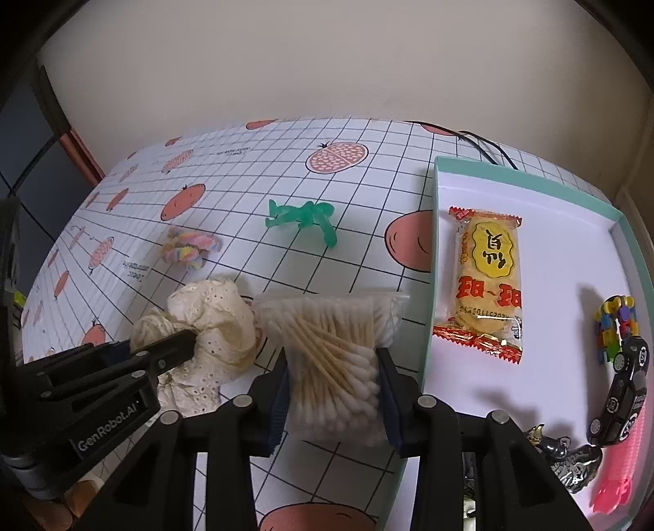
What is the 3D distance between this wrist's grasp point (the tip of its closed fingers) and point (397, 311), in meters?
0.043

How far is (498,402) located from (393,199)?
173 millimetres

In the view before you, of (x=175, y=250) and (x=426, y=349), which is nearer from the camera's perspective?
(x=426, y=349)

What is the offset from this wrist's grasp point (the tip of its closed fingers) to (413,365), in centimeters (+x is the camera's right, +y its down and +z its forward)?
(4.6, 0.7, 0.4)

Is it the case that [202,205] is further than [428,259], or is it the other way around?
[202,205]

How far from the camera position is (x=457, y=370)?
0.123 m

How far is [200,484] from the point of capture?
0.109m

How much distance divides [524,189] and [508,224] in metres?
0.077

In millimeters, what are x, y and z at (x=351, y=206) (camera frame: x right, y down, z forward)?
(16, -69, 204)

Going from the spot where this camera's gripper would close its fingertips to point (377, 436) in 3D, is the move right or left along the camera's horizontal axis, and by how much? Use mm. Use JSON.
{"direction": "right", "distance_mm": 20}

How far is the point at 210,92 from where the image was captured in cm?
38.3

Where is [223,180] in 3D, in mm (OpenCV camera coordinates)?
(-133, -133, 269)

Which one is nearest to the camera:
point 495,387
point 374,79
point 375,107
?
point 495,387

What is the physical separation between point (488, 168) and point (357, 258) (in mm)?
141

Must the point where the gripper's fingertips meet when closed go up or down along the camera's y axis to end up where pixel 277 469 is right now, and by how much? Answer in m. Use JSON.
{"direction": "down", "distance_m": 0.067}

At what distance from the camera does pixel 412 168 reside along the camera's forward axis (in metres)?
0.220

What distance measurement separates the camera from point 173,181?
31.1 cm

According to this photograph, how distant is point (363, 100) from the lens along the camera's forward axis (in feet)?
1.074

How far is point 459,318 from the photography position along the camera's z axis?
0.121 m

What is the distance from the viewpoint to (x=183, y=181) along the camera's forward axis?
11.79 inches

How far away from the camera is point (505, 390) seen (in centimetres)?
11.0

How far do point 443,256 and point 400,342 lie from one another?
0.064m

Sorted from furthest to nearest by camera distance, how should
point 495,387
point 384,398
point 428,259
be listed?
point 428,259, point 495,387, point 384,398

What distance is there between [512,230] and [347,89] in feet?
1.172

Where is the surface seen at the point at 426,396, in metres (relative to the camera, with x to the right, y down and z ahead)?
(0.033, 0.037, 0.077)

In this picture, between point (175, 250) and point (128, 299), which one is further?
point (128, 299)

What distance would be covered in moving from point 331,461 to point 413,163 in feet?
0.859
